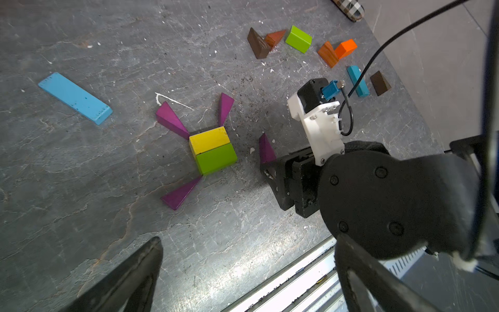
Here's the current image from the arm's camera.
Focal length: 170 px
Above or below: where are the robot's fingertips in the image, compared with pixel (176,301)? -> The robot's fingertips appear above pixel (176,301) in the image.
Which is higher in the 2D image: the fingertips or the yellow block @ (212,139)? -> In the 2D image, the yellow block @ (212,139) appears higher than the fingertips.
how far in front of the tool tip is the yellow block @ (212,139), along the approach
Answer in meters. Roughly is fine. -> 0.19 meters from the fingertips.
